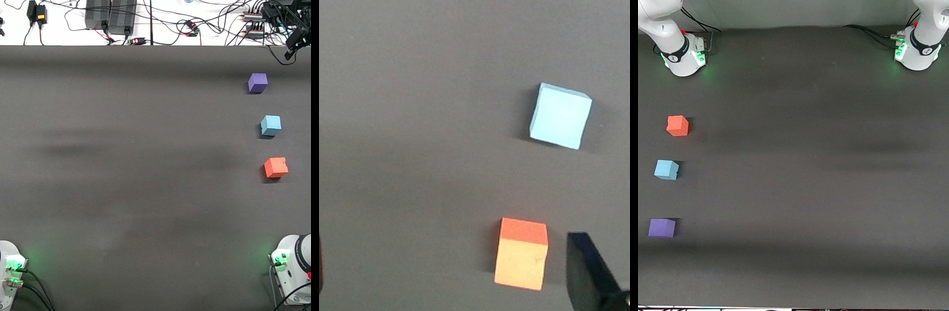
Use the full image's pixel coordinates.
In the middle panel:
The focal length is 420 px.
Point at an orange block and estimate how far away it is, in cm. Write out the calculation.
Position in the image: (522, 252)
Edge pixels: (516, 286), (526, 220)
Apparent span = √((526 - 516)² + (286 - 220)²) = 67 px
Actual span ≈ 8.4 cm
Distance = focal length · actual span / apparent span = 420 · 8.4 / 67 = 52.7 cm
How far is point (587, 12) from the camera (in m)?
0.52
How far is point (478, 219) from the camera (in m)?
0.58
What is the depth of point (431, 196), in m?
0.59
